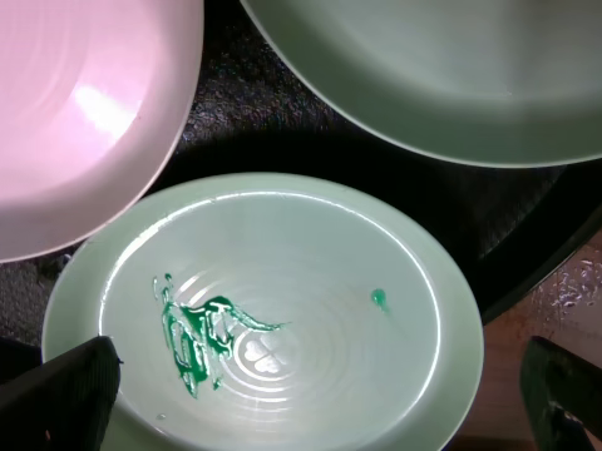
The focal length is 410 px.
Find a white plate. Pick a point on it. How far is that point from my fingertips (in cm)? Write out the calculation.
Where the fingertips would meet: at (311, 373), depth: about 9.5 cm
White plate: at (350, 380), depth: about 20.2 cm
Forward = object depth - fingertip depth = 20.2 - 9.5 = 10.7 cm
Right of the fingertips: about 1.9 cm
Down from the fingertips: about 4.3 cm
Total distance = sqrt(forward^2 + right^2 + down^2) = sqrt(10.7^2 + 1.9^2 + 4.3^2) = 11.7 cm
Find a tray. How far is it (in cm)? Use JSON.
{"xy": [512, 218], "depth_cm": 18.3}
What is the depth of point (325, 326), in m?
0.189
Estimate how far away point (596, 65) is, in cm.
13.5
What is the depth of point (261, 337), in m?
0.190
